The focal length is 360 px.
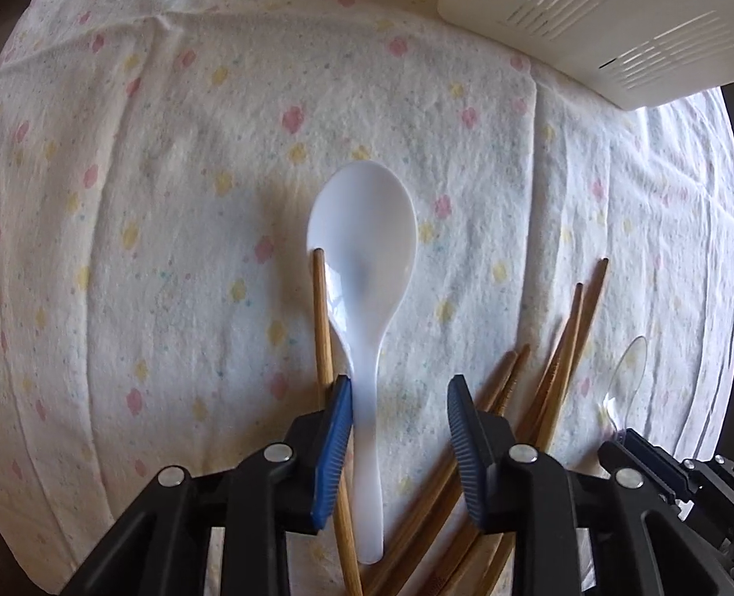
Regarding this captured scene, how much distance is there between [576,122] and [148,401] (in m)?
0.227

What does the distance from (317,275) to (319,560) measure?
0.128 metres

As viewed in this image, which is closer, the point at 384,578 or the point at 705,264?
the point at 384,578

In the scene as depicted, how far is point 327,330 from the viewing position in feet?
0.397

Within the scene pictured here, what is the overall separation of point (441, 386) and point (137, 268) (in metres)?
0.125

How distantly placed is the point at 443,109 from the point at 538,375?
4.76 inches

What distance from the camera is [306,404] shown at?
0.126 meters

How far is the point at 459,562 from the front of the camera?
0.449 ft

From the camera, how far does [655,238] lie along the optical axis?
0.154m

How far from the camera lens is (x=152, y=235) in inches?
4.46

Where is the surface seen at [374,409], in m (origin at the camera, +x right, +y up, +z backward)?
(0.002, -0.041, -0.128)

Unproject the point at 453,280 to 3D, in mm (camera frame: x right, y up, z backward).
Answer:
(33, 7, -133)

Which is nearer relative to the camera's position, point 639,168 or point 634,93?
point 634,93

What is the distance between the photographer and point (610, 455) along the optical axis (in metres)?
0.144

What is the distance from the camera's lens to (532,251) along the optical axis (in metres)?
0.138

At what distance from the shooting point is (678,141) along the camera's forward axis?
0.519ft

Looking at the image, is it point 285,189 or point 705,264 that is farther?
point 705,264
